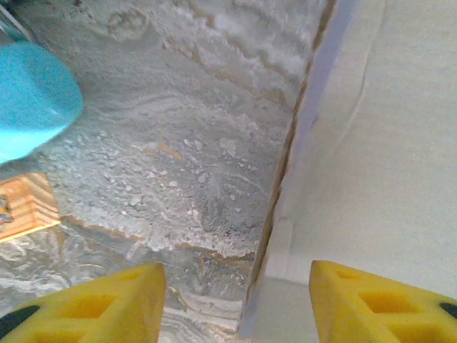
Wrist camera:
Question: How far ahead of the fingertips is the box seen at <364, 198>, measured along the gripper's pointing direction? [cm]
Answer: approx. 5.0 centimetres

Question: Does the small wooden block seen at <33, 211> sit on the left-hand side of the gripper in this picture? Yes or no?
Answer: yes

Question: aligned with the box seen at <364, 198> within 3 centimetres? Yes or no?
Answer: no

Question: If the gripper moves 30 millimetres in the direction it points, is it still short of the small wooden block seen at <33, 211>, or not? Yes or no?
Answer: yes

